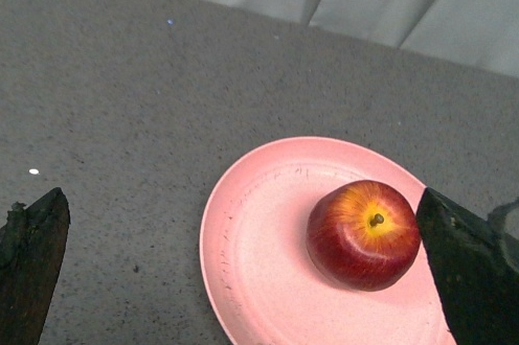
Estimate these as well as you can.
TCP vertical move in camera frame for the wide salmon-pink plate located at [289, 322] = down
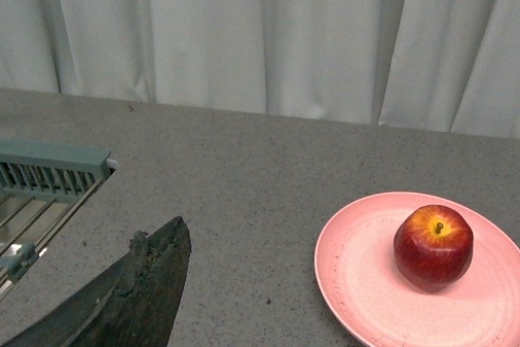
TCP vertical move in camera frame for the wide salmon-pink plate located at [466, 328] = down
